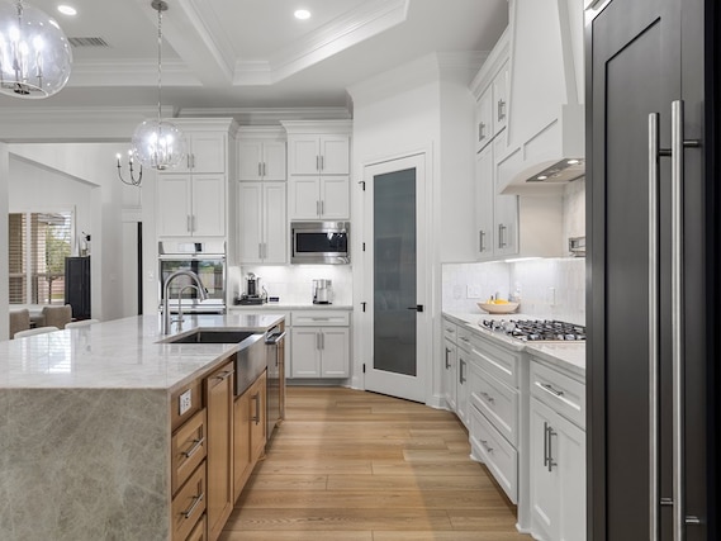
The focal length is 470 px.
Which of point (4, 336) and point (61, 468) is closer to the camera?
point (61, 468)

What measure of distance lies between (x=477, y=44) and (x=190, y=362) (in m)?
3.80

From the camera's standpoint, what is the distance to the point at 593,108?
1.28m

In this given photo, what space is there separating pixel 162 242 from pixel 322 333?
6.92 ft

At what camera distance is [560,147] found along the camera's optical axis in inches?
87.6

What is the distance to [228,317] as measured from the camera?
12.7ft

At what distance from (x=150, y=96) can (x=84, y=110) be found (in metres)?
0.97

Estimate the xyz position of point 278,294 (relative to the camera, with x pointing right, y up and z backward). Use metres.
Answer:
(-1.03, -0.30, -5.87)

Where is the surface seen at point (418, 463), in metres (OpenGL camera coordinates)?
(0.39, -1.29, -3.19)

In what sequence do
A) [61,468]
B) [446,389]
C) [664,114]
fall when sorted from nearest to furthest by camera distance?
[664,114] < [61,468] < [446,389]

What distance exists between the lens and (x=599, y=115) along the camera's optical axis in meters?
1.23

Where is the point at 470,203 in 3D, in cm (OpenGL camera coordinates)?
(104, 64, -453)

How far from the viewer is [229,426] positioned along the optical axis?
7.53 ft

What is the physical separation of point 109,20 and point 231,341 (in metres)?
3.09

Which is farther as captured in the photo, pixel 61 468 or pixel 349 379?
pixel 349 379

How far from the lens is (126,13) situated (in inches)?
155

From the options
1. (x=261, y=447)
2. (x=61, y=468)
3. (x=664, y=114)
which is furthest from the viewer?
(x=261, y=447)

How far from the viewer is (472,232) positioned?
14.9ft

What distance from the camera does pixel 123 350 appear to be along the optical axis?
217cm

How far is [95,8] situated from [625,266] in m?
4.53

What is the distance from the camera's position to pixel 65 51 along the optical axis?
7.51 ft

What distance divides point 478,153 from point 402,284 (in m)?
1.44

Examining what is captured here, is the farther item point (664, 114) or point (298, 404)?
point (298, 404)
